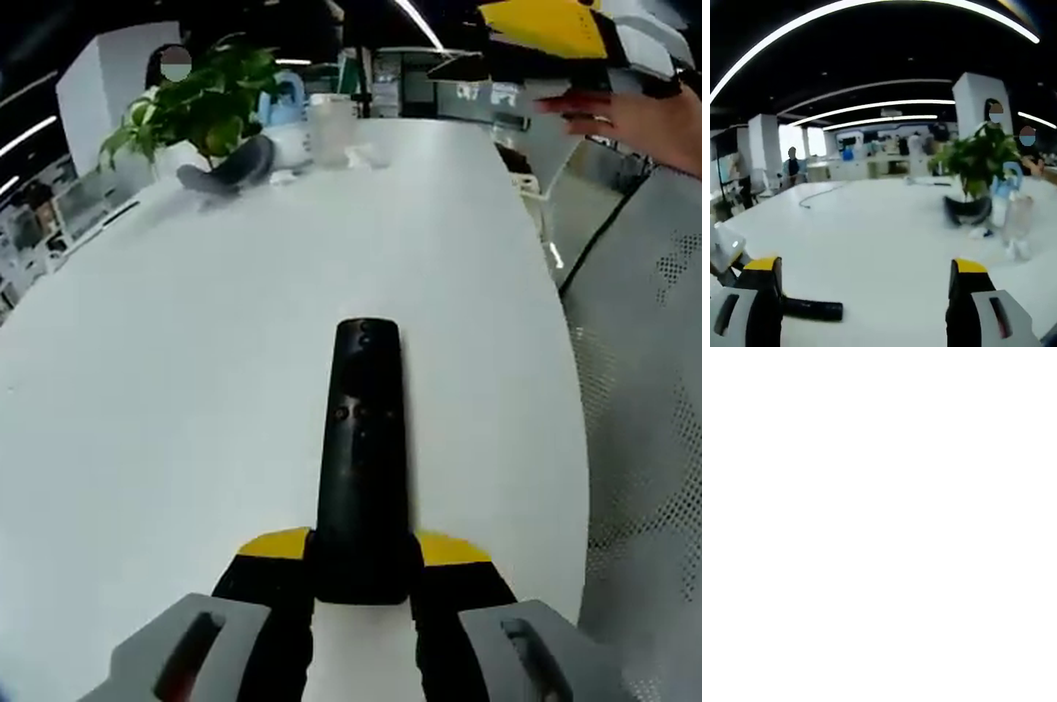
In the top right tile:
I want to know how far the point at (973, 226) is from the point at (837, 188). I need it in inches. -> 34.0 inches
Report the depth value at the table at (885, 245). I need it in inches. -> 15.0 inches
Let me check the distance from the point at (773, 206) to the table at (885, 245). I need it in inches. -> 29.2 inches
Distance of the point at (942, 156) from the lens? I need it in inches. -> 23.1 inches
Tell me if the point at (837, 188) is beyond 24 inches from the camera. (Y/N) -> Y
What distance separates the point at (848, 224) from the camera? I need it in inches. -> 19.8 inches
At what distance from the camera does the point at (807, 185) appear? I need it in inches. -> 48.6 inches
